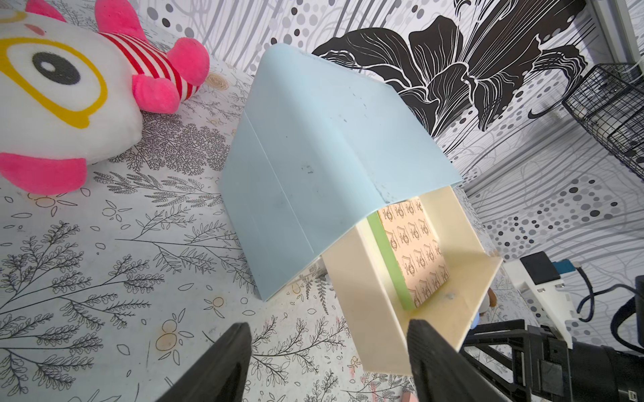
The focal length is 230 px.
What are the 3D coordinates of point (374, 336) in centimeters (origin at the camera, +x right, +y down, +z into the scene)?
(2.7, 7.0, 12.5)

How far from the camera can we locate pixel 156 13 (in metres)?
0.34

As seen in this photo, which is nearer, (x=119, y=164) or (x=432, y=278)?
(x=432, y=278)

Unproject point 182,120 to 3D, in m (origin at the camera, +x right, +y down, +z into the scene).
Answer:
(-0.179, -0.096, 0.282)

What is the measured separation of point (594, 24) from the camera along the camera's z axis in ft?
1.45

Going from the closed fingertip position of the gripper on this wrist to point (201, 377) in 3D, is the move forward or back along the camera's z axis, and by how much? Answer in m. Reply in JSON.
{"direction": "back", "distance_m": 0.031}

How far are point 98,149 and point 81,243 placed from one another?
0.223 ft

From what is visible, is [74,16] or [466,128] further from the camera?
[466,128]

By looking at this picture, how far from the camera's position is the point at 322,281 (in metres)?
0.27

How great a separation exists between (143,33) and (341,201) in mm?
303

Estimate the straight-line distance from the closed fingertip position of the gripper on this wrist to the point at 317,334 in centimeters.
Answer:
16.1

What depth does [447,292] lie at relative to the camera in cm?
18.2

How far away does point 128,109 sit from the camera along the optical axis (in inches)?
7.43

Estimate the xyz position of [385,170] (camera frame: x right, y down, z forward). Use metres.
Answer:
(0.038, -0.019, 0.144)

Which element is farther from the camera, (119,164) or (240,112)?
(240,112)

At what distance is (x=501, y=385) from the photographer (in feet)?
0.76

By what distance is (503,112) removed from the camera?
1.911 feet

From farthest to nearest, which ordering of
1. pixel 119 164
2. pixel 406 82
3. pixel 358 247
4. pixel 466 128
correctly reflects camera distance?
pixel 466 128 > pixel 406 82 > pixel 119 164 > pixel 358 247

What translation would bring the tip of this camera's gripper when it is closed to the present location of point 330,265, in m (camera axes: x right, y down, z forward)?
(0.003, -0.013, 0.048)

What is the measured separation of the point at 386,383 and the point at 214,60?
0.51m

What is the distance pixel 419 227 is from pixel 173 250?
0.742 ft

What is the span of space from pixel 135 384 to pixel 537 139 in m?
0.94

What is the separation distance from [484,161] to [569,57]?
28.6cm

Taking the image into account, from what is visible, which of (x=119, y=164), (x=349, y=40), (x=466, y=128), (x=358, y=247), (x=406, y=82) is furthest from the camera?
(x=466, y=128)

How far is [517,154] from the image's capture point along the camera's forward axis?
68.9 centimetres

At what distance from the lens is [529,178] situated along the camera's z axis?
66.8cm

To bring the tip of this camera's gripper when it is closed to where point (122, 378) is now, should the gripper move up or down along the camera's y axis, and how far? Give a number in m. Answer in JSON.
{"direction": "down", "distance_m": 0.058}
